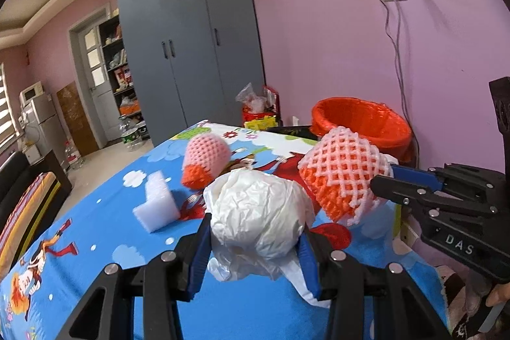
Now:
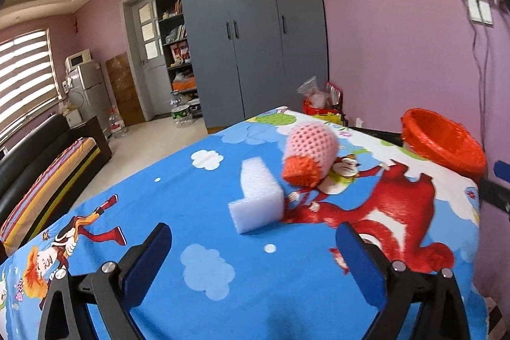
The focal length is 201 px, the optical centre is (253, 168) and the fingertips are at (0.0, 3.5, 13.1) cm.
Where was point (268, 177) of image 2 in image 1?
[162, 185]
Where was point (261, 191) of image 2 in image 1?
[154, 196]
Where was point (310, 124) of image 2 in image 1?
[200, 136]
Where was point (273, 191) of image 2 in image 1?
[163, 195]
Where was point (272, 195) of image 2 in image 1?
[162, 198]
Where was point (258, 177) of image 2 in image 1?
[155, 186]
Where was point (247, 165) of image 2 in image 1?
[150, 178]
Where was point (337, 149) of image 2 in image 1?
[229, 152]
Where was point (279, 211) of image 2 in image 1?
[174, 211]
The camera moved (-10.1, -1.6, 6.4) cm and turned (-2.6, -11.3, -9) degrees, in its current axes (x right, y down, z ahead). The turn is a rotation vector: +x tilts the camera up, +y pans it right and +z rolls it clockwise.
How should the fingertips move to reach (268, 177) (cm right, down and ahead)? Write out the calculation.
Match in image 1: (162, 185)
Lens distortion: too large to triangulate
Depth by eye ≈ 24.3 cm
Right of the camera = (x - centre x) * depth / focal length = (268 - 253) * 24.3 / 201 = 1.8 cm
Down from the camera = (y - centre y) * depth / focal length = (177 - 168) * 24.3 / 201 = 1.1 cm
From the fingertips = (right, down, depth) - fingertips = (1.8, 1.1, 24.3) - (0.0, 3.5, 13.1) = (1.8, -2.4, 11.2) cm
Would the fingertips close on that exact spot? no
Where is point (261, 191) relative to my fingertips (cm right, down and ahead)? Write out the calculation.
Match in image 1: (154, 196)
Lens distortion: too large to triangulate
Depth by eye ≈ 22.5 cm
Right of the camera = (x - centre x) * depth / focal length = (261 - 253) * 22.5 / 201 = 0.9 cm
Down from the camera = (y - centre y) * depth / focal length = (191 - 168) * 22.5 / 201 = 2.6 cm
From the fingertips = (right, down, depth) - fingertips = (0.9, 2.6, 22.5) - (0.0, 3.5, 13.1) = (0.9, -0.9, 9.4) cm
Would the fingertips close on that exact spot? no
